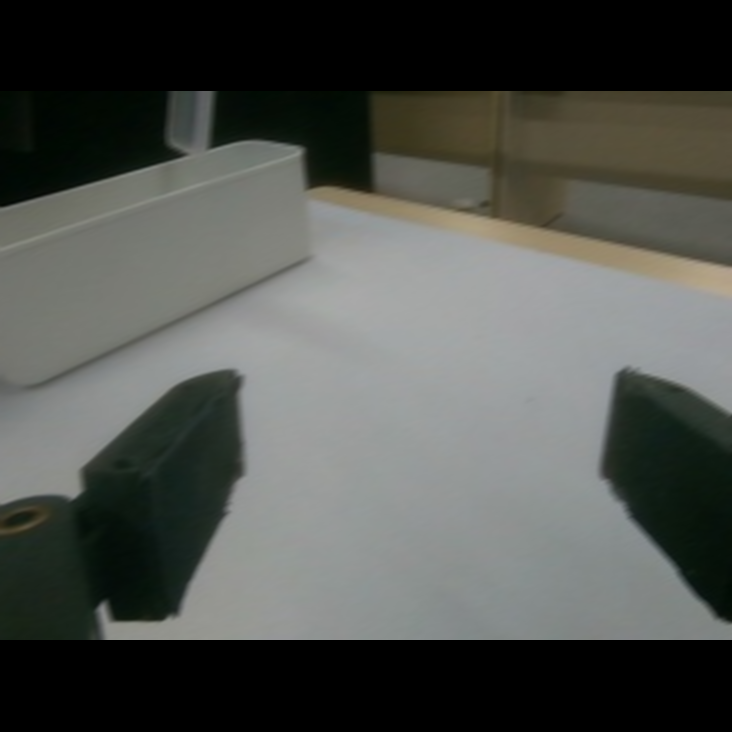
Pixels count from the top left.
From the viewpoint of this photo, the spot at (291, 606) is 0.20m away.
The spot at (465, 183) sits 2.19m from the camera.
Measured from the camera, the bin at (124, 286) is 0.35m away.
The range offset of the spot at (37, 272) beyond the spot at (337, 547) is 0.09m.
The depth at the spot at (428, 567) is 0.21m.
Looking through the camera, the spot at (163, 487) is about 0.07m away.
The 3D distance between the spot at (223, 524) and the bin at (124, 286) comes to 0.20m.
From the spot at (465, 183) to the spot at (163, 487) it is 2.33m.
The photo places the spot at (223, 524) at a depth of 0.24m.
